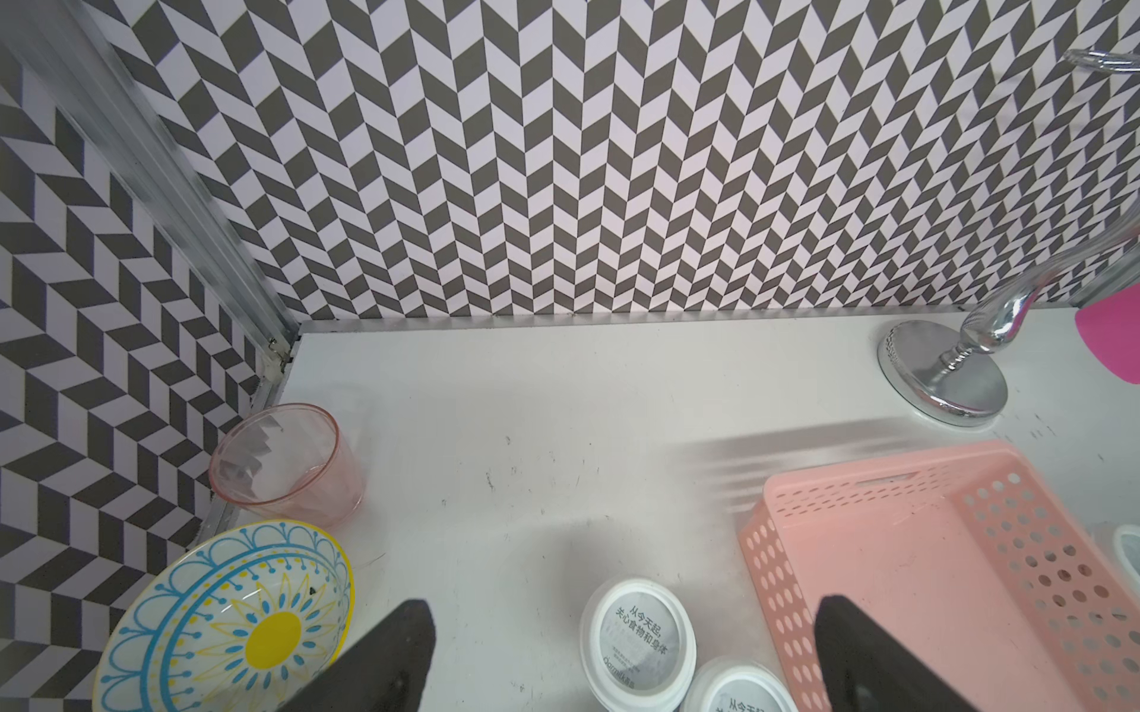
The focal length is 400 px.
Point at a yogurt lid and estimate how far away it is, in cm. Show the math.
Position in the image: (734, 686)
Edges: (692, 684), (783, 684)
Apparent size = 783 - 692 = 91 px
Physical size ≈ 5.3 cm
Depth = focal length · physical size / apparent size = 400 · 5.3 / 91 = 23.3 cm
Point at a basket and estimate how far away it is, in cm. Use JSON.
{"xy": [940, 535], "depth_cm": 38.3}
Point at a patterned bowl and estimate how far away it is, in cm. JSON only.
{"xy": [235, 624], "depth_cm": 26.7}
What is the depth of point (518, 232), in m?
0.42
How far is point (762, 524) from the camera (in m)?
0.30
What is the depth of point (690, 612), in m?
0.32
